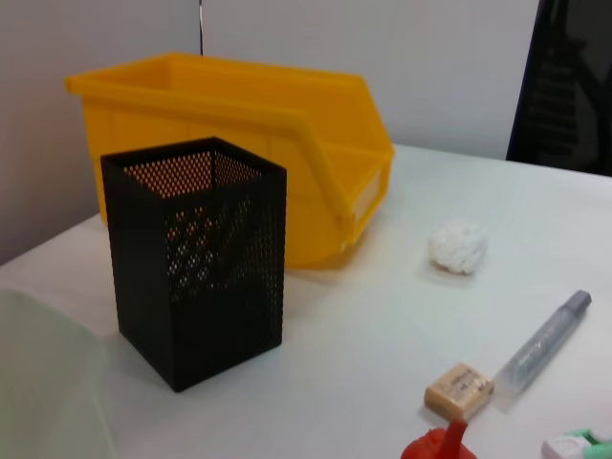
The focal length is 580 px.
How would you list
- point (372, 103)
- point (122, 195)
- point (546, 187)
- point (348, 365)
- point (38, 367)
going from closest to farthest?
point (38, 367), point (122, 195), point (348, 365), point (372, 103), point (546, 187)

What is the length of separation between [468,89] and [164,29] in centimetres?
35.8

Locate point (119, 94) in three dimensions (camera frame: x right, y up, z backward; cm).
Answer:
(-12.2, 9.4, -39.8)

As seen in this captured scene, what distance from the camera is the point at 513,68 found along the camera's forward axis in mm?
677

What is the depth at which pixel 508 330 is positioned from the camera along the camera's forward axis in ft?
1.21

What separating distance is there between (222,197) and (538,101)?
1.41 m

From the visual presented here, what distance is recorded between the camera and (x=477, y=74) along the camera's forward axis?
68.9 cm

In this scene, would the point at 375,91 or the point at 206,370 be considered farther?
the point at 375,91

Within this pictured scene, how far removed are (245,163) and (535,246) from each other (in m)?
0.28

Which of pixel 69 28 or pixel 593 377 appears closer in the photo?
pixel 593 377

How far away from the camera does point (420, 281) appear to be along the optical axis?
0.42m

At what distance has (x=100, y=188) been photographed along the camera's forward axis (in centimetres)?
45.3

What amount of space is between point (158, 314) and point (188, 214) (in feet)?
0.20

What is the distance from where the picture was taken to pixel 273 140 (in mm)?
376

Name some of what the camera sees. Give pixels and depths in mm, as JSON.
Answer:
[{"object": "yellow bin", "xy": [239, 124], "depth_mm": 379}, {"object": "pen holder", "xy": [196, 258], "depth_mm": 281}]

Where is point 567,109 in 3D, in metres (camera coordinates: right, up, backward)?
(0.663, 0.303, -1.455)

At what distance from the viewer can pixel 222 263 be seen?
0.957ft

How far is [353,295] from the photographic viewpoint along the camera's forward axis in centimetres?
39.7
